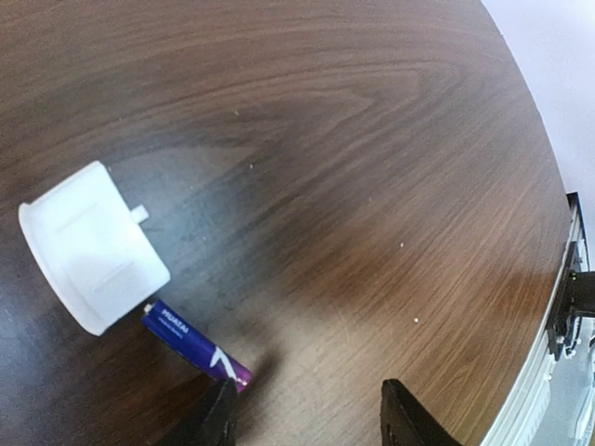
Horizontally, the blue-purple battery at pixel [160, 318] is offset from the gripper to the left.
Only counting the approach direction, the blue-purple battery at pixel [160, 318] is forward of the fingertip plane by 0.6 centimetres.
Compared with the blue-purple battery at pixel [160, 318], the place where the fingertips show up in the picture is lower.
